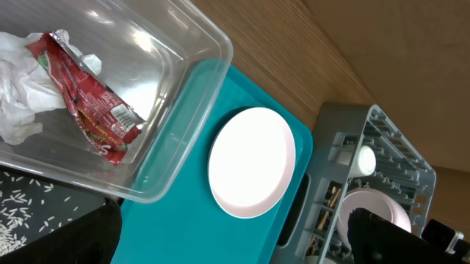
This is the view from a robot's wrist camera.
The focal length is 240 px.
> If the end effector wanted to touch the teal tray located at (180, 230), how should it shift along each of its own axes (cm)? Answer in a sentence.
I can touch the teal tray with my fingertips by moving 8.3 cm left, 21.4 cm down and 18.2 cm forward.
> Along the approach direction, how far is the red wrapper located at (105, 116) past the fingertips (cm)? Answer in a sentence.
In the gripper's forward direction, the gap from the tips to the red wrapper measures 17.1 cm.
> What lateral correction lines the TCP up with the red wrapper (cm)? Answer in a sentence.
The left-right offset of the red wrapper with respect to the end effector is 14.4 cm left.
